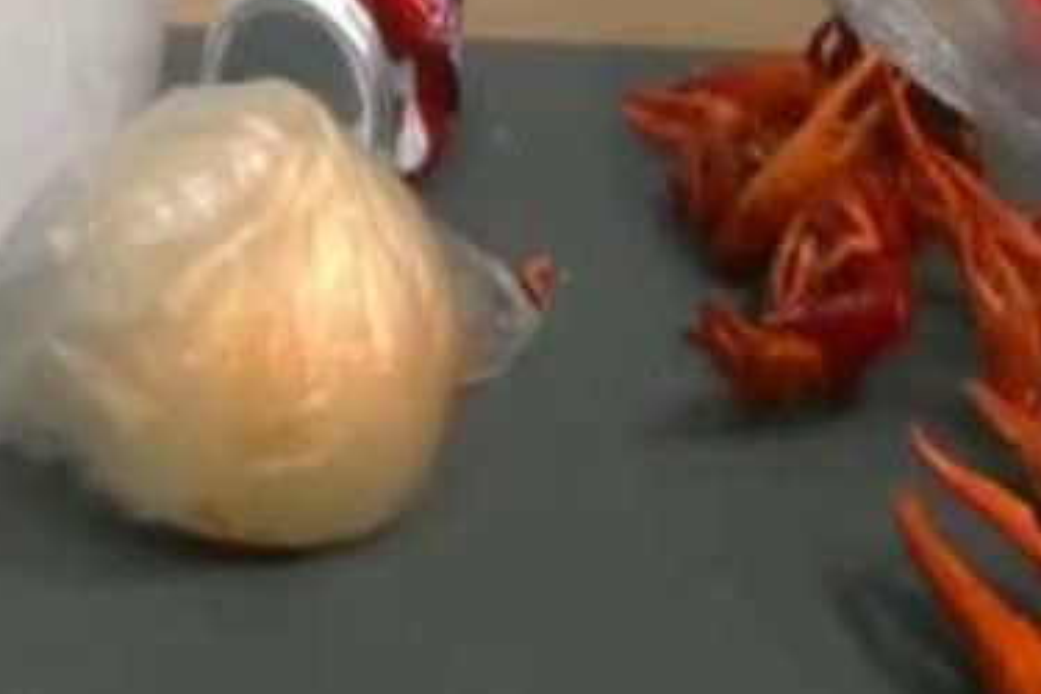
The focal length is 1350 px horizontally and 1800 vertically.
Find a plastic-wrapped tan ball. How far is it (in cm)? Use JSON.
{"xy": [215, 323], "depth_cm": 22.1}
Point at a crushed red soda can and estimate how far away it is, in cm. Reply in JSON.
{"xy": [342, 9], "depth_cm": 32.8}
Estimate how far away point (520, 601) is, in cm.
22.8
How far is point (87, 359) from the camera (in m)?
0.224
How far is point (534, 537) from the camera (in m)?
0.244
